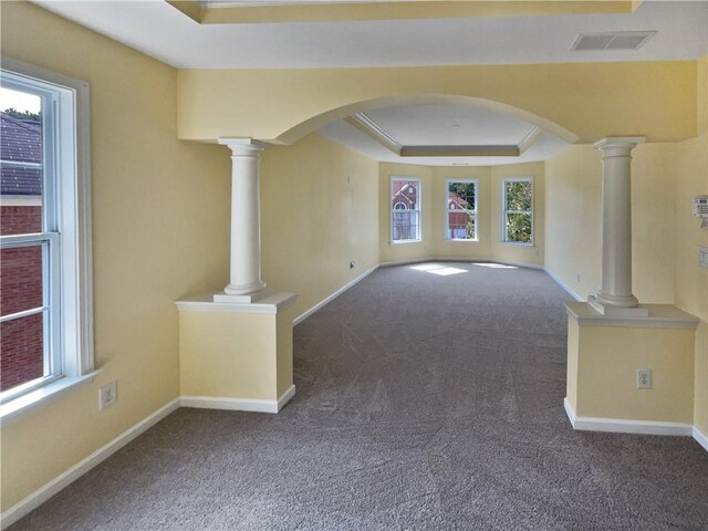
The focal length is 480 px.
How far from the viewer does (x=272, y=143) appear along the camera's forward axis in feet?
11.2

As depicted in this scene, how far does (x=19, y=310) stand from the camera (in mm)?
2232

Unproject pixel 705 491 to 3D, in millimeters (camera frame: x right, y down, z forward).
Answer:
(1678, 1081, 2314)

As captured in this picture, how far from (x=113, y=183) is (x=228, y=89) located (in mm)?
1032

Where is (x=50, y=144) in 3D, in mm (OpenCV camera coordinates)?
(-1472, -587, 2348)

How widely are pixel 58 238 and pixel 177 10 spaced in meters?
1.25

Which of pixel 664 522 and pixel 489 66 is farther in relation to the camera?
pixel 489 66

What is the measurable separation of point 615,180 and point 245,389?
2772 millimetres

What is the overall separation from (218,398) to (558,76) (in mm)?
3045

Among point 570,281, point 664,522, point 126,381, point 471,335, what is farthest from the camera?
point 570,281

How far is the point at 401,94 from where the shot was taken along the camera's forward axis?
3104mm

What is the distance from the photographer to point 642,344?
9.62 ft

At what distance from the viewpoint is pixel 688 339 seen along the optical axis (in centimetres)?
289

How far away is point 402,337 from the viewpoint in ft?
16.7

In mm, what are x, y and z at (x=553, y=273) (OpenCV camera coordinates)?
(3810, 158, 9242)

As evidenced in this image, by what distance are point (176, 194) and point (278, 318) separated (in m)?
1.07

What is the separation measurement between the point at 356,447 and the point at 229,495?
0.77 m

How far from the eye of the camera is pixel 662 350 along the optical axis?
292cm

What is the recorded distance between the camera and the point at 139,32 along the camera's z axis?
256cm

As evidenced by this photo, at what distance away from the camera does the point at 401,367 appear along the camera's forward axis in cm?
415

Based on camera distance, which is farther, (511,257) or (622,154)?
(511,257)

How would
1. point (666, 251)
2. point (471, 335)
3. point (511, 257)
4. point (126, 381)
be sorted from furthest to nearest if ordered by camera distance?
point (511, 257) > point (471, 335) > point (666, 251) > point (126, 381)
